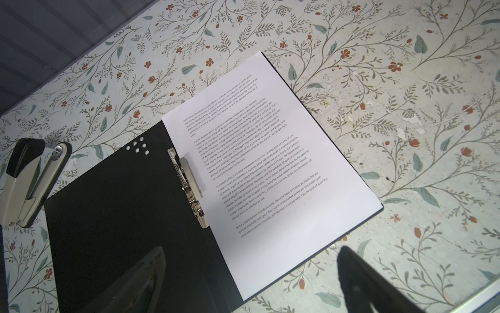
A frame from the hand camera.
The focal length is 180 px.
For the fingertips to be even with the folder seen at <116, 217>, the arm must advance 16.4 centimetres.
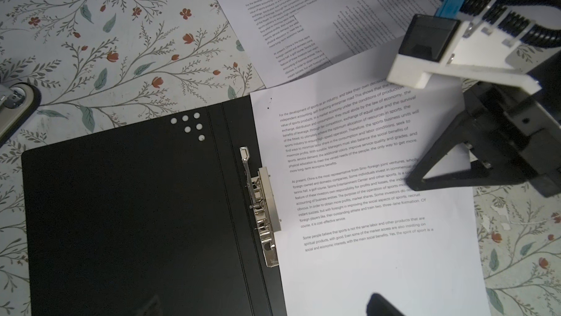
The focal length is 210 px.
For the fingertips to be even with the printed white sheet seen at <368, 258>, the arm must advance 11.9 centimetres.
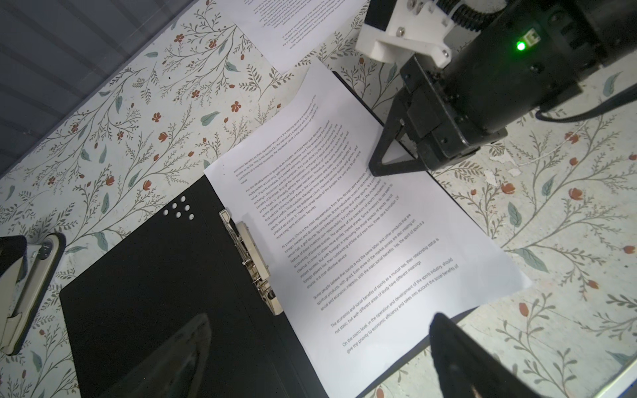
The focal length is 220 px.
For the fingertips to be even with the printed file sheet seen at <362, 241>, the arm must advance 14.0 centimetres.
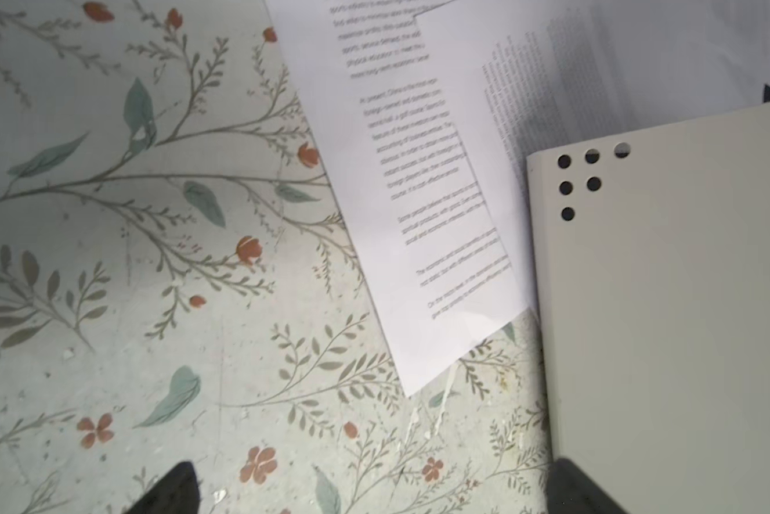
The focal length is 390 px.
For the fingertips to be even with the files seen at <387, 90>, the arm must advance 17.4 centimetres.
